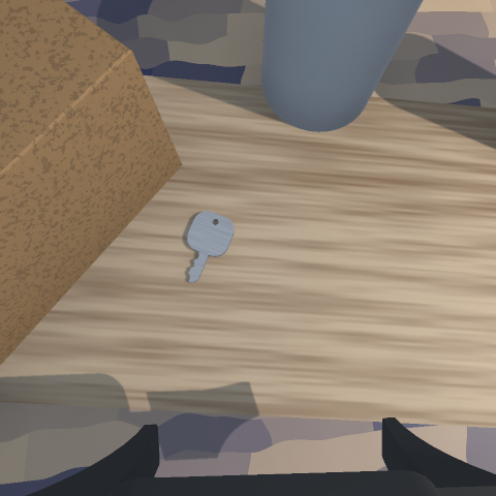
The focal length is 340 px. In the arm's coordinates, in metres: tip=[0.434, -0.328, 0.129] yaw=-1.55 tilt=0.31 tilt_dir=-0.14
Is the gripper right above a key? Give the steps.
Key: at (208, 240)
Where the gripper would land: (264, 405)
Gap right in the picture ~ -0.034 m
Gap up in the picture ~ 0.099 m
Picture right, in the arm's axes = (cos(yaw), sin(yaw)) = (cos(-1.55), sin(-1.55)) = (0.021, -1.000)
Picture up, in the arm's axes = (-sin(yaw), cos(yaw)) = (1.000, 0.021)
Move = gap right * picture right + gap up * picture up = -0.034 * (0.021, -1.000) + 0.099 * (1.000, 0.021) = (0.098, 0.036) m
Goal = tip + move = (0.434, -0.328) + (0.098, 0.036) = (0.532, -0.292) m
Length of the move = sqrt(0.098**2 + 0.036**2) = 0.104 m
Lined up (within 0.02 m)? 0.104 >= 0.02, so no
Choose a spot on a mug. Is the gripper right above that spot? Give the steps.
Mug: at (329, 57)
Where the gripper would land: (264, 405)
Gap right in the picture ~ 0.033 m
Gap up in the picture ~ 0.176 m
Picture right, in the arm's axes = (cos(yaw), sin(yaw)) = (cos(-1.55), sin(-1.55)) = (0.021, -1.000)
Picture up, in the arm's axes = (-sin(yaw), cos(yaw)) = (1.000, 0.021)
Move = gap right * picture right + gap up * picture up = 0.033 * (0.021, -1.000) + 0.176 * (1.000, 0.021) = (0.177, -0.029) m
Goal = tip + move = (0.434, -0.328) + (0.177, -0.029) = (0.611, -0.357) m
Length of the move = sqrt(0.177**2 + (-0.029)**2) = 0.179 m
Lined up (within 0.02 m)? 0.179 >= 0.02, so no
